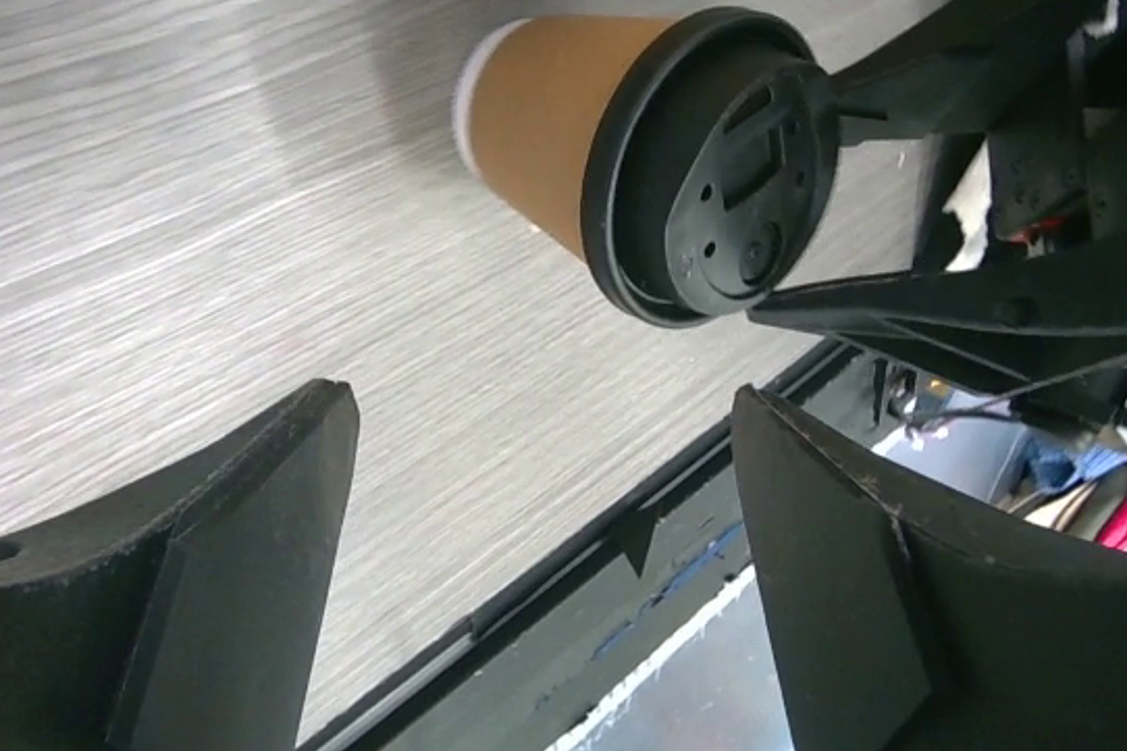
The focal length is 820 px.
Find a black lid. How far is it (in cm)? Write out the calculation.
Location: (716, 140)
Opposite edges: (647, 318), (775, 20)
Apparent size = √((775 − 647)² + (318 − 20)²) = 324 px
Physical size ≈ 8.6 cm
Distance = focal length × physical size ÷ apparent size = 820 × 8.6 ÷ 324 = 21.8 cm
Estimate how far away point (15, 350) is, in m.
0.208
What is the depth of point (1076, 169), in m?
0.218
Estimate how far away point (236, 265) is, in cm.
24.0
